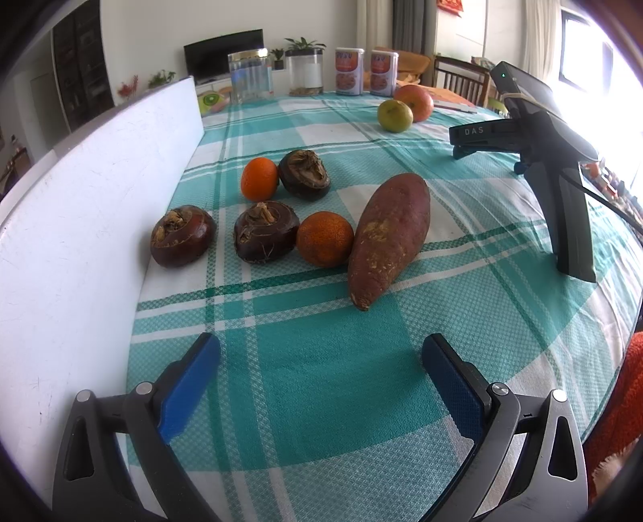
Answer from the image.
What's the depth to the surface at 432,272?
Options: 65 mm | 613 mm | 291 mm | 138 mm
138 mm
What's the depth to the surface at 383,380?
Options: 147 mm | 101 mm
101 mm
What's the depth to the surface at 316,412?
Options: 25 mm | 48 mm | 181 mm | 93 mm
93 mm
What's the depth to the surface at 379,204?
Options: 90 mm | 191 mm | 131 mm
131 mm
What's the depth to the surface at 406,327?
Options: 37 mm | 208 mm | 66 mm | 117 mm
117 mm
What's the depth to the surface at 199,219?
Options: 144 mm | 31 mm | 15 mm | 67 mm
144 mm
